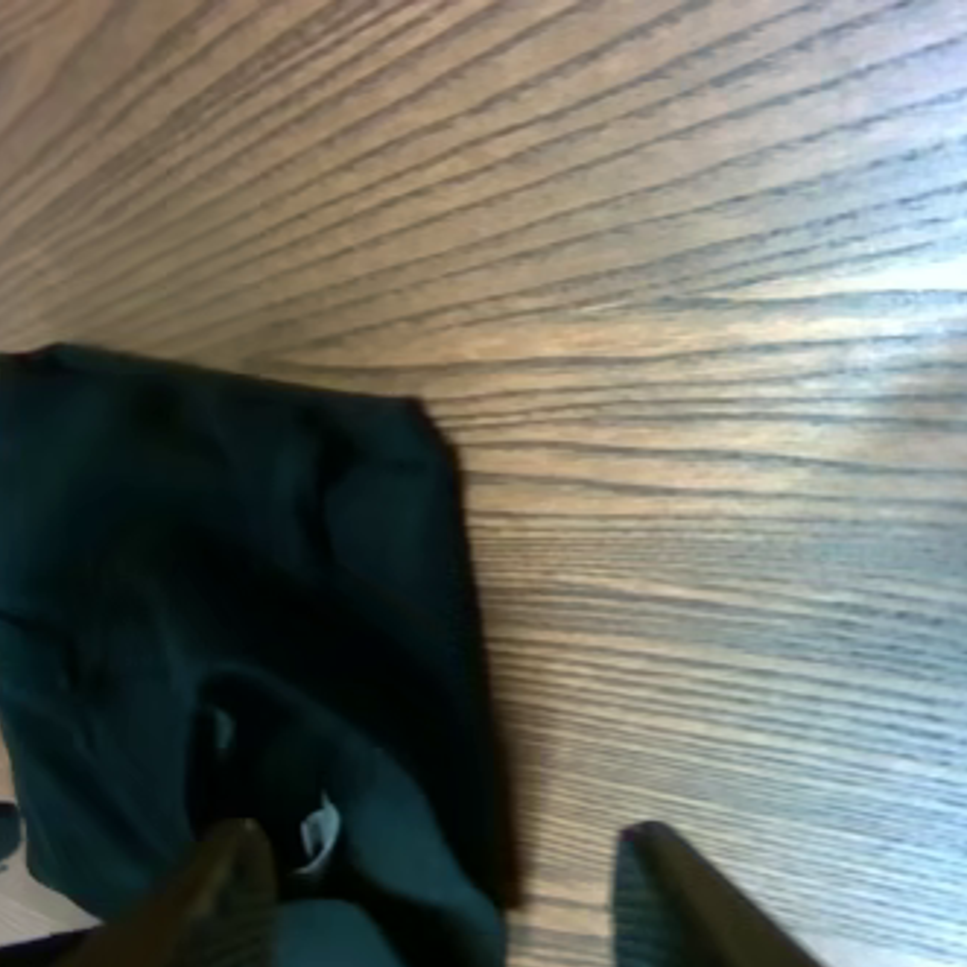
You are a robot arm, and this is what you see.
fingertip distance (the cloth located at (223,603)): 7.7 inches
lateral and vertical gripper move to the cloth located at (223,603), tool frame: left by 2.6 inches, down by 2.6 inches
